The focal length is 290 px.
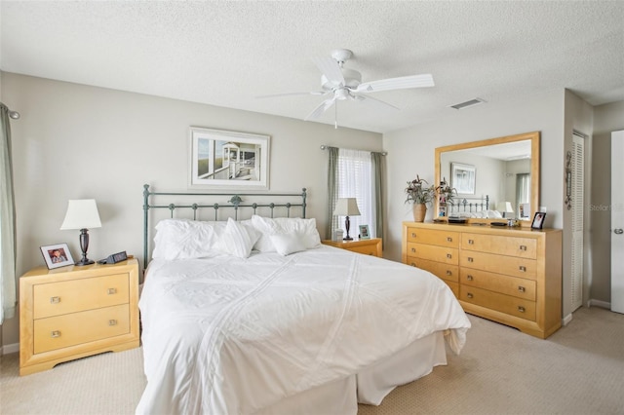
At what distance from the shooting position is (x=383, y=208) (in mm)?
5062

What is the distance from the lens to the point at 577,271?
3.49 meters

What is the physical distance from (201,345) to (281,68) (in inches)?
88.6

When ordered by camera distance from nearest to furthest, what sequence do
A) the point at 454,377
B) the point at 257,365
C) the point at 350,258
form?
1. the point at 257,365
2. the point at 454,377
3. the point at 350,258

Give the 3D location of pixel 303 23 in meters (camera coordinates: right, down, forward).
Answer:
(-0.06, -1.22, 1.91)

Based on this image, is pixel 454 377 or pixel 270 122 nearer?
pixel 454 377

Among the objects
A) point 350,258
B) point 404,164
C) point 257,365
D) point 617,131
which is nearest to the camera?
point 257,365

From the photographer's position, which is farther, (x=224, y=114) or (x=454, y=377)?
(x=224, y=114)

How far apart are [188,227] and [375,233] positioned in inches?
119

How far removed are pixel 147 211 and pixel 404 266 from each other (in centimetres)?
275

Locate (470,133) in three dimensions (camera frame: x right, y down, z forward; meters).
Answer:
(2.14, -1.00, 3.89)

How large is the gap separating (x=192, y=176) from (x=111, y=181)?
81cm

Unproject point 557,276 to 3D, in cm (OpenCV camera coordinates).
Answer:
(258, 72, 303)

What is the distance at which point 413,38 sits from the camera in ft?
6.85

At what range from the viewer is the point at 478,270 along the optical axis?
11.0ft

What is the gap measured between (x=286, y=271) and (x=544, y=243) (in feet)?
8.29

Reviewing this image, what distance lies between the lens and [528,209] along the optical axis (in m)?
3.30

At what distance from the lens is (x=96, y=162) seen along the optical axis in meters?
2.95

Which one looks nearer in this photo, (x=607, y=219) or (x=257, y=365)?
(x=257, y=365)

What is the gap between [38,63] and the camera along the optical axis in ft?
8.04

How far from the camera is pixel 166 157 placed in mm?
3307

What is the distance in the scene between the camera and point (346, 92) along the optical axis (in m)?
2.26

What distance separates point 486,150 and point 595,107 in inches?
54.9
